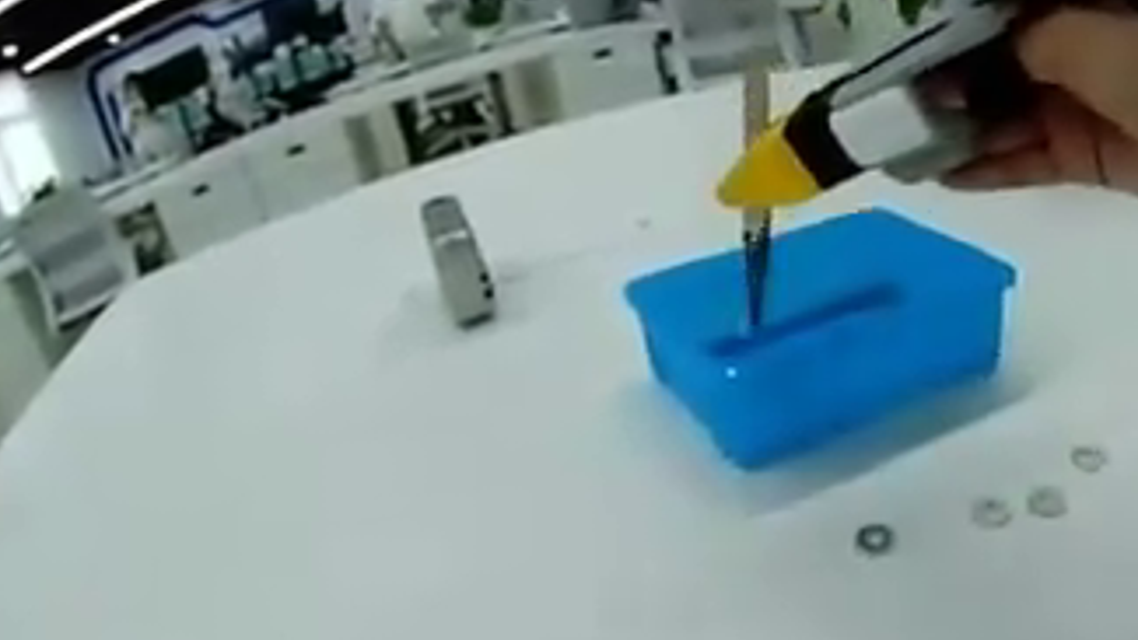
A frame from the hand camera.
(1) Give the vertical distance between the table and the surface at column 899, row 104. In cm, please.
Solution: approx. 15.8 cm
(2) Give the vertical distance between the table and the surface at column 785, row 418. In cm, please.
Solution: approx. 2.3 cm
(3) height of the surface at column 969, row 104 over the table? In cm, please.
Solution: approx. 15.5 cm
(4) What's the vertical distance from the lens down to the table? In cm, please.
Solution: approx. 20.8 cm
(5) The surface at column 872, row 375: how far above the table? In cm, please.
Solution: approx. 2.6 cm
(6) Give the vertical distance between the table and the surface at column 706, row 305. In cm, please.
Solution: approx. 2.9 cm
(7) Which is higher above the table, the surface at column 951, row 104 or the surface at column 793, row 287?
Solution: the surface at column 951, row 104
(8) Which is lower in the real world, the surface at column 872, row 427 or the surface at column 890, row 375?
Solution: the surface at column 872, row 427
